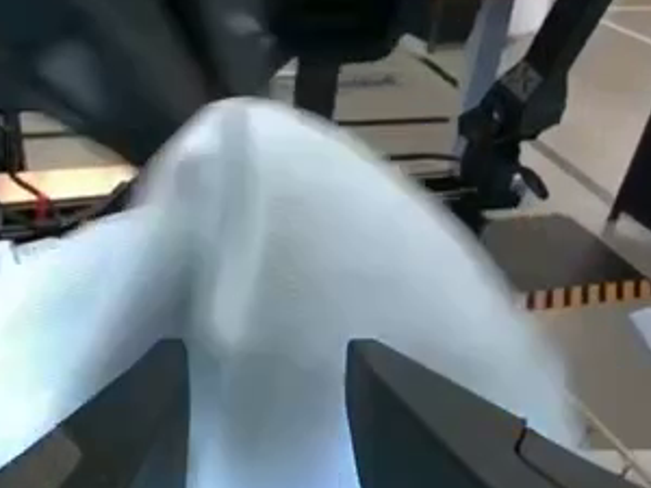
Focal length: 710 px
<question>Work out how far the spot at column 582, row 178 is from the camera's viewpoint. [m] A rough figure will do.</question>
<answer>Roughly 3.1 m.</answer>
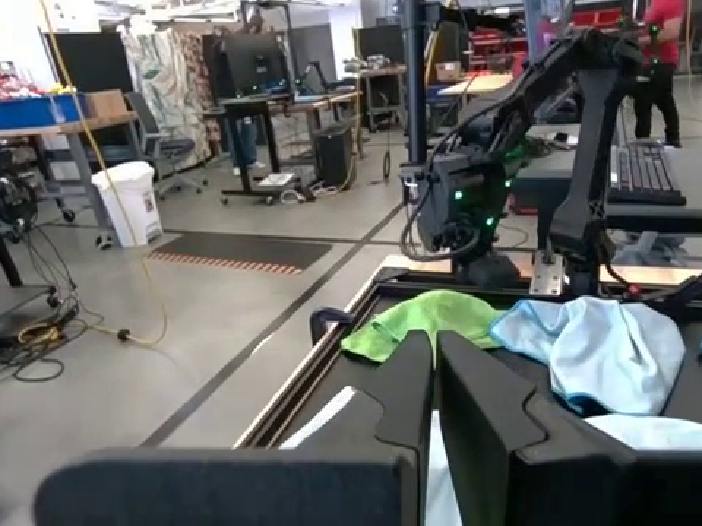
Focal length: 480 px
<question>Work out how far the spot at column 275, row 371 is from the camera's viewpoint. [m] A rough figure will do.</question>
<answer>Roughly 2.2 m.</answer>
